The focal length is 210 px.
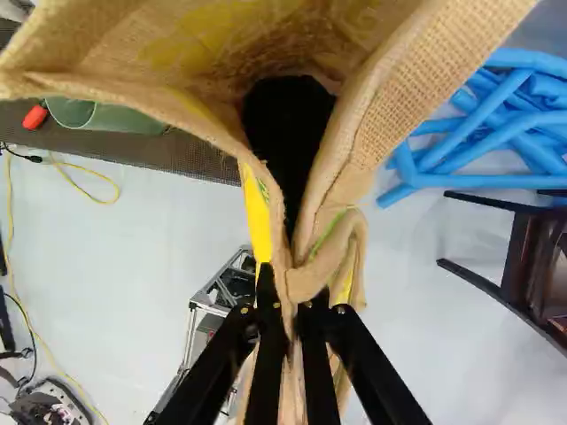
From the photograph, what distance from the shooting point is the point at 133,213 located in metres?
1.206

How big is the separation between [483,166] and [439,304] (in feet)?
2.405

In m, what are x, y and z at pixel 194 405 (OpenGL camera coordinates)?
(-0.038, -0.072, -0.081)

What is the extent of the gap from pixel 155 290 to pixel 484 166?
1.901 meters

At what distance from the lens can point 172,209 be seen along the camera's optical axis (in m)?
1.180

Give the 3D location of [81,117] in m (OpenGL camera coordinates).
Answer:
(-0.324, 0.160, -0.316)

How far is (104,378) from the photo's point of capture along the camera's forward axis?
150.2 cm

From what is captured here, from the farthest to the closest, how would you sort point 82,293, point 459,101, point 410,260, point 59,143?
point 82,293 → point 410,260 → point 459,101 → point 59,143

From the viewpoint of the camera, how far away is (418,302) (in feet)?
3.768

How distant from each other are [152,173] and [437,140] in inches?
56.40

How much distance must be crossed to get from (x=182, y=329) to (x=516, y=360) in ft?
6.582

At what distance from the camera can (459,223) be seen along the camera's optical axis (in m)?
1.042

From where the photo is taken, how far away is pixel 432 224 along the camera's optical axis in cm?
105.6

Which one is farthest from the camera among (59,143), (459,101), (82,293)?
(82,293)

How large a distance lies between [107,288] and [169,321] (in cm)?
44.9

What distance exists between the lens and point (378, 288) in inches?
45.41

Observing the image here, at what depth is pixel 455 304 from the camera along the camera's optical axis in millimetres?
1128

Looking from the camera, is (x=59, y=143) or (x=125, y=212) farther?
(x=125, y=212)

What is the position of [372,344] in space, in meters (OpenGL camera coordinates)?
(0.039, -0.061, -0.103)

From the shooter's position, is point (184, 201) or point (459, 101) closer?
point (459, 101)

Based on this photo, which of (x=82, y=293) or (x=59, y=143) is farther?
(x=82, y=293)

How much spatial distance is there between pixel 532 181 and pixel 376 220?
0.602 metres

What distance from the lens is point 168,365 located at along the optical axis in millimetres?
1414
